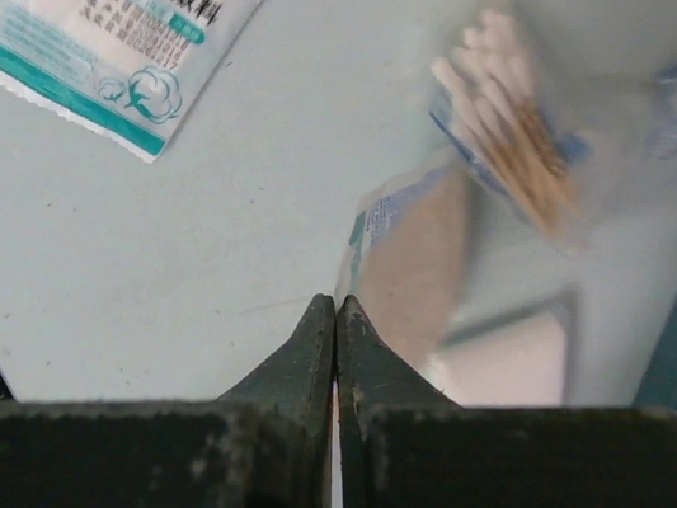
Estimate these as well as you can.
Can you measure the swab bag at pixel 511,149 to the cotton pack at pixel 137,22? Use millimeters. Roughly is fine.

About 137 millimetres.

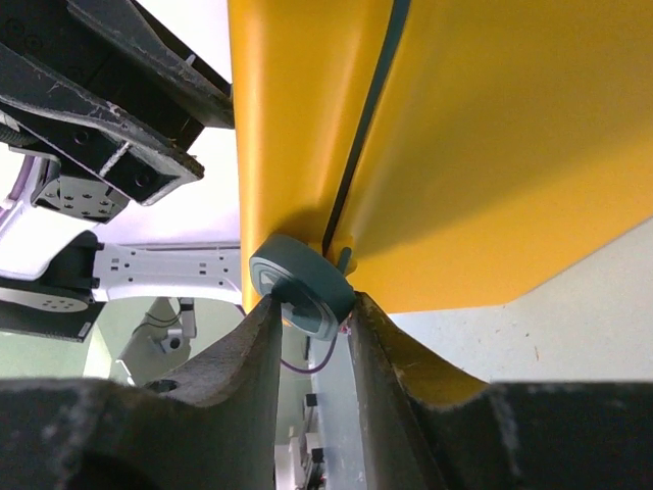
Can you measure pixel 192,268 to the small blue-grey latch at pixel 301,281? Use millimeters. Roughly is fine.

About 461 millimetres.

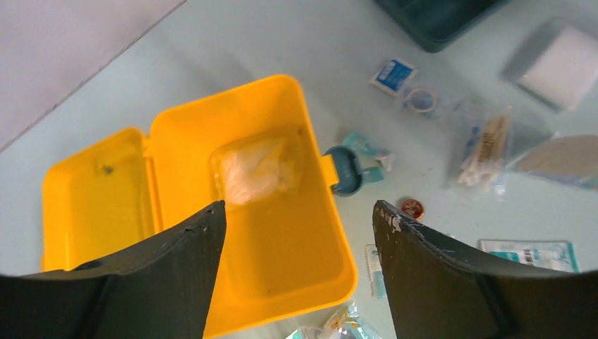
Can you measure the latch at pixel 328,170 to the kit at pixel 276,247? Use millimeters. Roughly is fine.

About 156 millimetres.

